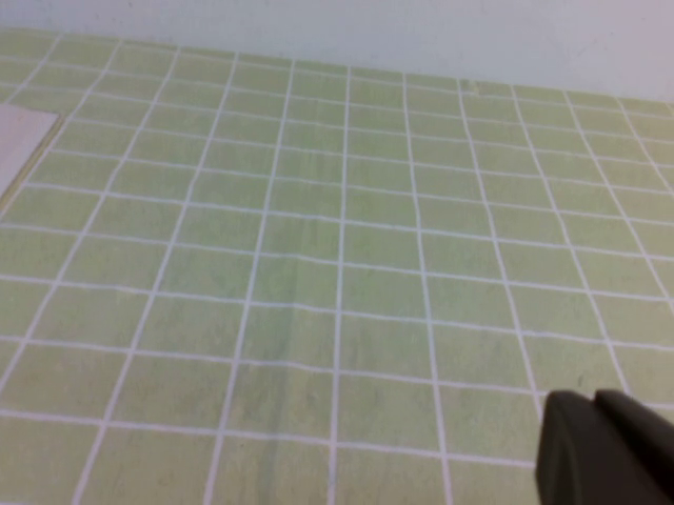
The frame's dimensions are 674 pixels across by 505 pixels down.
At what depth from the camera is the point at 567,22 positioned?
1.564 feet

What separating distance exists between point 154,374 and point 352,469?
0.297ft

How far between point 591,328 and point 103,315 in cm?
24.1

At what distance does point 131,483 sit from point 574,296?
0.243 meters

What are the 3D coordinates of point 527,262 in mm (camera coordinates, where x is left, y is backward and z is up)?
(-113, -360, -1)

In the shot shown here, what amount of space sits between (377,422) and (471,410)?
1.75 inches

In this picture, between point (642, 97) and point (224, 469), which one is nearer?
point (224, 469)

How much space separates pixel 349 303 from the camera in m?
0.313

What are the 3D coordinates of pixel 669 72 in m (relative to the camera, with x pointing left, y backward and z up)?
(-0.271, -0.507, 0.151)

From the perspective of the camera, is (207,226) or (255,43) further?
(255,43)

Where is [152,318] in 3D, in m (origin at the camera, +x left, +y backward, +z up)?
(0.079, -0.286, -0.026)

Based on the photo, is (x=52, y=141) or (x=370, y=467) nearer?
(x=370, y=467)

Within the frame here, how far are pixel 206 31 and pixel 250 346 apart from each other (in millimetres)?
291

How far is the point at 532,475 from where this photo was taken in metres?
0.264

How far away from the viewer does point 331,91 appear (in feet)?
1.507

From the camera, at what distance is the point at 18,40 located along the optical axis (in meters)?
0.440

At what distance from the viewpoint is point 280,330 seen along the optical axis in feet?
0.964

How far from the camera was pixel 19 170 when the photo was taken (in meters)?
0.344

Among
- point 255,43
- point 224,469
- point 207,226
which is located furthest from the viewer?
point 255,43

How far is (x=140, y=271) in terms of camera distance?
11.99 inches

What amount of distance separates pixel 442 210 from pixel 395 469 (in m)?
0.175

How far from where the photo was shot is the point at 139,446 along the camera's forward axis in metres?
0.242

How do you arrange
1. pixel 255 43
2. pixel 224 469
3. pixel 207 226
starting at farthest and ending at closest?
pixel 255 43 → pixel 207 226 → pixel 224 469
